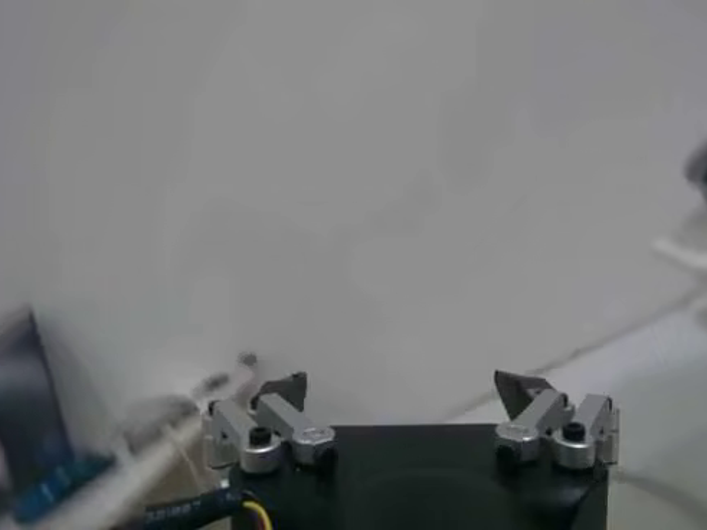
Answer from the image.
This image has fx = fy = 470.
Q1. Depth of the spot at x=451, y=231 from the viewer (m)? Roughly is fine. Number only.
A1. 0.64

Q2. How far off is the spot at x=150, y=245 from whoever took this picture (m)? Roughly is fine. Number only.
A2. 0.73

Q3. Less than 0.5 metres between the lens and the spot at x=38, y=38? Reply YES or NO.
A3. NO.

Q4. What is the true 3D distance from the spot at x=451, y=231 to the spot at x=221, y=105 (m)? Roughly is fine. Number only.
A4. 0.36

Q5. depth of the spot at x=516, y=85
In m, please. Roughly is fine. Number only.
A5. 0.59

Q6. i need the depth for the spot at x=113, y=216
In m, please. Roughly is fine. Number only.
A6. 0.73

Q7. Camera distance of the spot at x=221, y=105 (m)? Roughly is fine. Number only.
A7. 0.67

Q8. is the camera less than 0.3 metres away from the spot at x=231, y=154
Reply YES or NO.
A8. NO.

